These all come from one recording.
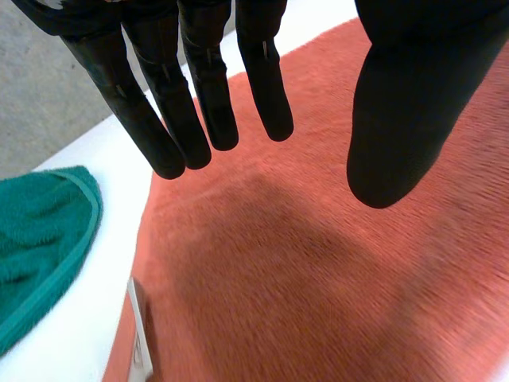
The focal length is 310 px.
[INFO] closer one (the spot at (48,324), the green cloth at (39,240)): spot at (48,324)
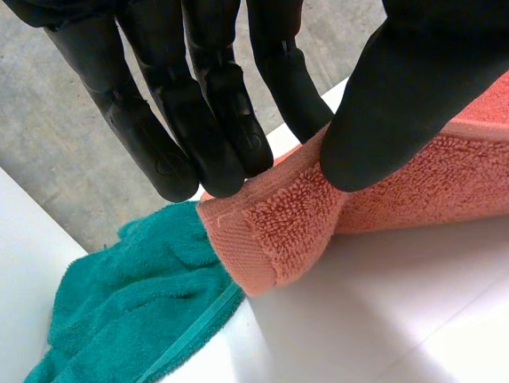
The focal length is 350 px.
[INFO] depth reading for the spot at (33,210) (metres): 0.563
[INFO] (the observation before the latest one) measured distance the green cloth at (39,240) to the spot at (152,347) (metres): 0.189
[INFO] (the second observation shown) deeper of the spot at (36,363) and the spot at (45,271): spot at (45,271)
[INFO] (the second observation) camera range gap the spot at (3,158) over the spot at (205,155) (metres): 0.447
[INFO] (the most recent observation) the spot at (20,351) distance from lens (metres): 0.351
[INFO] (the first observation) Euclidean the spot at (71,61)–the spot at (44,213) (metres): 0.357
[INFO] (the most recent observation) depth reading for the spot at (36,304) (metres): 0.418
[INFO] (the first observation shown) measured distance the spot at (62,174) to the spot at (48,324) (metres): 0.181
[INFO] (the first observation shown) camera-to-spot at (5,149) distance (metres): 0.520
